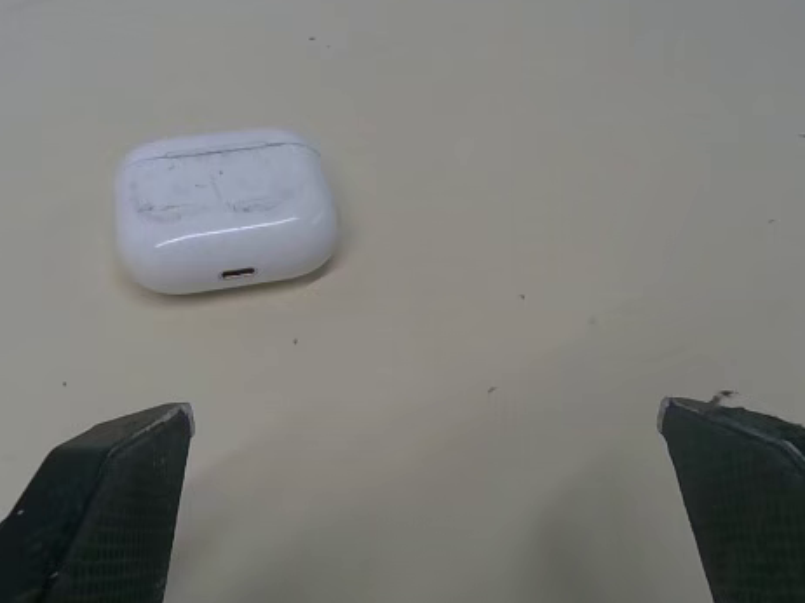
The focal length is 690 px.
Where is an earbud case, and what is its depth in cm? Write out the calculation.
Pixel: (227, 210)
Endpoints: (116, 224), (332, 198)
Size in the image = sqrt((332 - 116)**2 + (224 - 198)**2) = 218 px
Actual size ~ 5.0 cm
Depth = focal length * actual size / size in the image = 690 * 5.0 / 218 = 15.8 cm
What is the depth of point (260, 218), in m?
0.157
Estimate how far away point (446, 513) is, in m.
0.131
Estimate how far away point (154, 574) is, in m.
0.081
